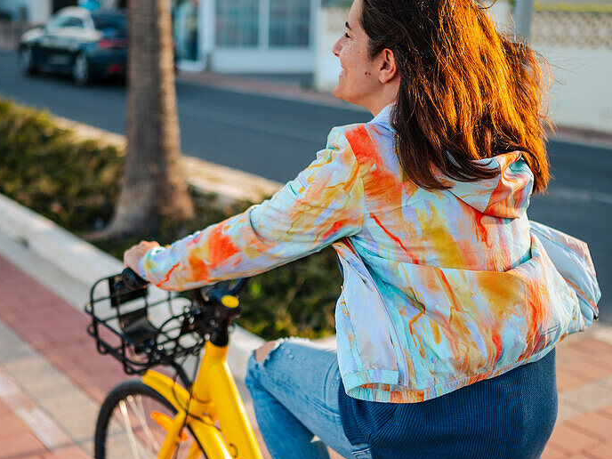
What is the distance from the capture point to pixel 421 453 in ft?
5.82

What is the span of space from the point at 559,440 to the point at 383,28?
8.65ft

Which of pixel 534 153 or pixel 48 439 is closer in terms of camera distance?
pixel 534 153

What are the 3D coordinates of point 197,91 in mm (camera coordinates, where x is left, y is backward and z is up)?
(2577, -19782, 3294)

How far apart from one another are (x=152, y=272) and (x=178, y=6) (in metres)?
25.7

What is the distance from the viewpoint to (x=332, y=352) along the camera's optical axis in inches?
81.8

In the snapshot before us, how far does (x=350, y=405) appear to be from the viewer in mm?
1863

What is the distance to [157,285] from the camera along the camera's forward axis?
6.75ft

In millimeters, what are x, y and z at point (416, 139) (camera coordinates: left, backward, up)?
(-223, -1679, 182)

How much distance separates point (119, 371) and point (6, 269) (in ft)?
6.69

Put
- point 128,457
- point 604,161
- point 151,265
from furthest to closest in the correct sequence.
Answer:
point 604,161 > point 128,457 > point 151,265

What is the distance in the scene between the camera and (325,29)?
21.8 metres

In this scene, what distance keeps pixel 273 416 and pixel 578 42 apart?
53.3 ft

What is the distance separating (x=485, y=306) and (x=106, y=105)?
49.9ft

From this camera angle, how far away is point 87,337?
193 inches

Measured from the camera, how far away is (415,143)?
1.68 m

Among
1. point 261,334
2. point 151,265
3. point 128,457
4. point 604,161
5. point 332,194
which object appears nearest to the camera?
point 332,194

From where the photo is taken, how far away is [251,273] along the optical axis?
195 centimetres

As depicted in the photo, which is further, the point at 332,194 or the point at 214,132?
the point at 214,132

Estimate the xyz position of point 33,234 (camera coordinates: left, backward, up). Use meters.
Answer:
(2.09, -6.34, -0.04)

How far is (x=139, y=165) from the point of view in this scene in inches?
249

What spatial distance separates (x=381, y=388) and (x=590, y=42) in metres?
16.4
